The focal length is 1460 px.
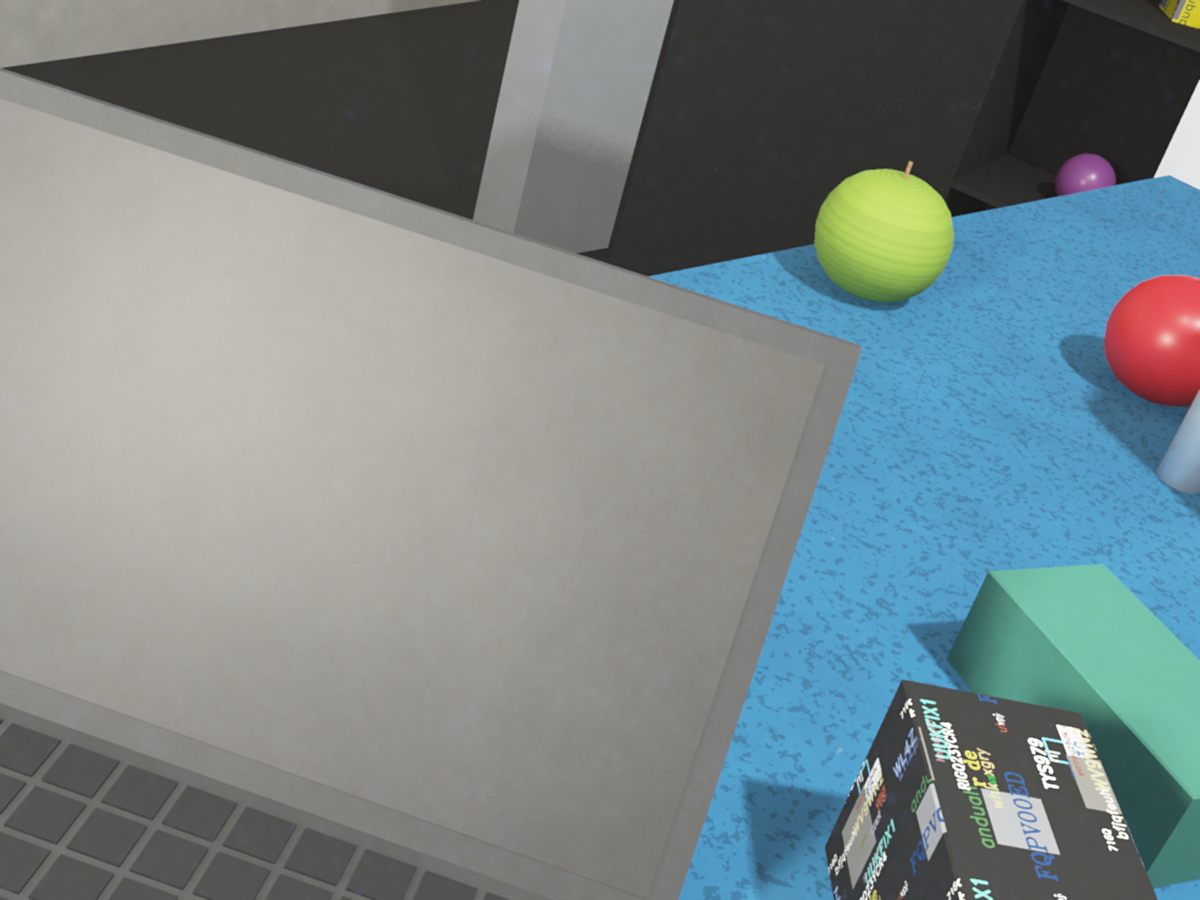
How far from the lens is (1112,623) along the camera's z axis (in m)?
0.568

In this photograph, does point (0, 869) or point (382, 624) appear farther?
point (382, 624)

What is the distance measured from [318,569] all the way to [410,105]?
125.96 inches

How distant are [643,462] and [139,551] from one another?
0.155m

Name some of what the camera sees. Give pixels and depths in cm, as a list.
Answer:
- block (1107,680): 53.4 cm

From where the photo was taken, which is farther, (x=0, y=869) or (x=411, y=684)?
(x=411, y=684)

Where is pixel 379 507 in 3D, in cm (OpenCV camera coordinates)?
(-6.6, 1.7, 43.7)

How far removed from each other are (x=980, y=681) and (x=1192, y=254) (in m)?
0.678

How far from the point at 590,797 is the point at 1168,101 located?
1538 mm

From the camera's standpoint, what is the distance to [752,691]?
556 mm

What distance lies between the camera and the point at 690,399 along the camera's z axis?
430 mm

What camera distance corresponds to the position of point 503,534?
43.4cm

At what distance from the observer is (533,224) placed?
2.859 metres

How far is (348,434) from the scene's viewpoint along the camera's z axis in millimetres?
437

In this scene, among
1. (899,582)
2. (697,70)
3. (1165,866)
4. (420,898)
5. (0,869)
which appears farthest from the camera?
(697,70)

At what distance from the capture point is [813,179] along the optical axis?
1619 mm

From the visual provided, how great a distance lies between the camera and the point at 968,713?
0.448 metres

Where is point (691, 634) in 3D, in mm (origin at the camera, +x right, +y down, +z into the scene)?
(27, 54, 430)
